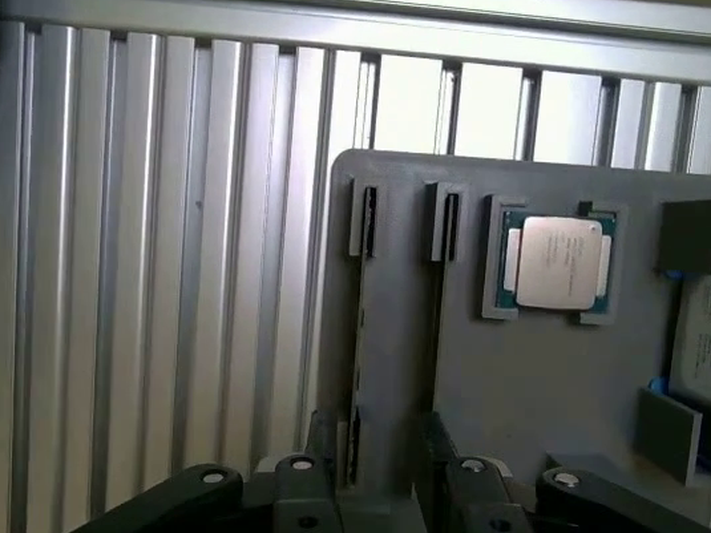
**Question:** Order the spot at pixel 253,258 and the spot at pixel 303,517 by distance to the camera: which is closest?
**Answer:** It's the spot at pixel 303,517.

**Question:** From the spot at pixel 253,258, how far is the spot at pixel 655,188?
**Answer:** It's about 20.0 centimetres.

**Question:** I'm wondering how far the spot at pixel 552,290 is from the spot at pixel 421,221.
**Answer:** They're about 6.8 centimetres apart.

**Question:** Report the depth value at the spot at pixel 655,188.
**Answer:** Maybe 26.0 centimetres.

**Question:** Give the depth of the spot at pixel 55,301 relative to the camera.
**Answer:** About 25.0 centimetres from the camera.

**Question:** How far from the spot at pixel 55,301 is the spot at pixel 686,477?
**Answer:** approx 30.2 centimetres

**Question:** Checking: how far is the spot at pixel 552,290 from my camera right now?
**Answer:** About 24.5 centimetres from the camera.

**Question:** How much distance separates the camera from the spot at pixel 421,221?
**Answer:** It's roughly 25.3 centimetres from the lens.

